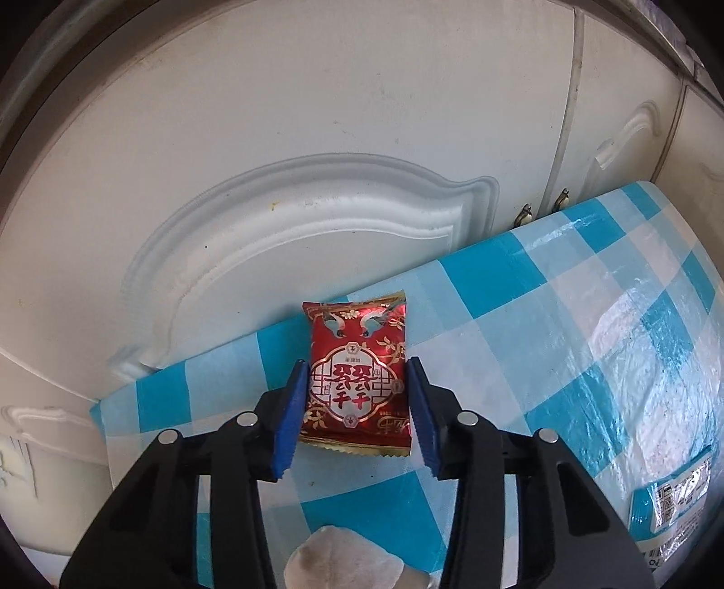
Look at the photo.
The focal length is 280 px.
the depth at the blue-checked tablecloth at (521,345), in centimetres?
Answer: roughly 12.5 centimetres
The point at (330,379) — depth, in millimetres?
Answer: roughly 112 millimetres
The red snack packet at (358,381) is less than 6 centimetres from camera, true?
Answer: no
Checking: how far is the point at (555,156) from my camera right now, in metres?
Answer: roughly 0.128 metres
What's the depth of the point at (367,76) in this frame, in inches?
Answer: roughly 2.7 inches
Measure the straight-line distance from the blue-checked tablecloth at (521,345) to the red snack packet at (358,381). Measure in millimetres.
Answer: roughly 86 millimetres
